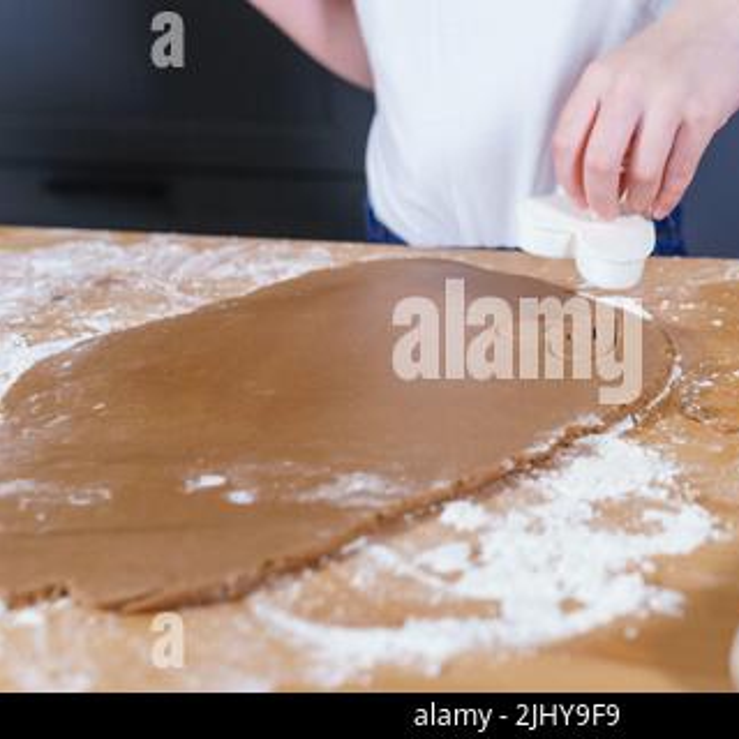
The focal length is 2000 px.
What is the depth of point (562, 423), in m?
0.973
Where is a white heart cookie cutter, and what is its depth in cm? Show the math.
Pixel: (587, 241)
Edge pixels: (518, 215), (645, 262)
Span in pixels = sqrt((645 - 518)^2 + (262 - 215)^2) = 135 px
Real span: about 7.5 cm
Distance = focal length * real span / span in pixels = 2000 * 7.5 / 135 = 111.1 cm
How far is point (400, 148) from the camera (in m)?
1.359
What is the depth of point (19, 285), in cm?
121.7
